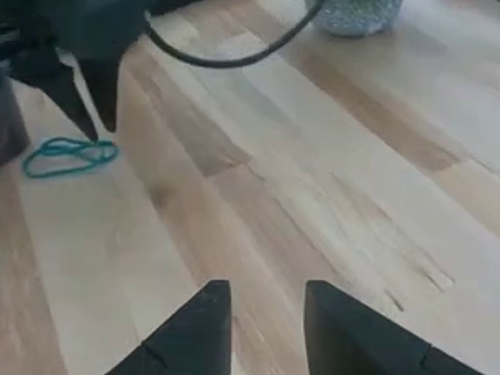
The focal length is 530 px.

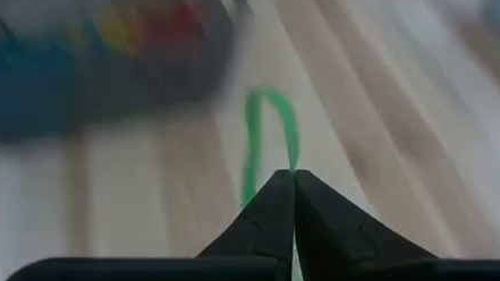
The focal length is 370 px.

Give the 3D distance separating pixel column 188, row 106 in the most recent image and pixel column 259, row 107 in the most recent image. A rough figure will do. It comes to 2 in.
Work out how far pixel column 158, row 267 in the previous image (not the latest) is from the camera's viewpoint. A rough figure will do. Maybe 13 in.
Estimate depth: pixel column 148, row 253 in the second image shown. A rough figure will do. It's about 9 in away.
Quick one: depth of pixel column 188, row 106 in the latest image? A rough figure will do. The camera is 11 in from pixel column 188, row 106 in the latest image.
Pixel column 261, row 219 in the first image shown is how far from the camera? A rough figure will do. It's roughly 14 in from the lens.
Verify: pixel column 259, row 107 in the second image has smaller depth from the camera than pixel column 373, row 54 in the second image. Yes.
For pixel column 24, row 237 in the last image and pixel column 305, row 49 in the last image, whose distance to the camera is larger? Pixel column 305, row 49 in the last image is the more distant one.
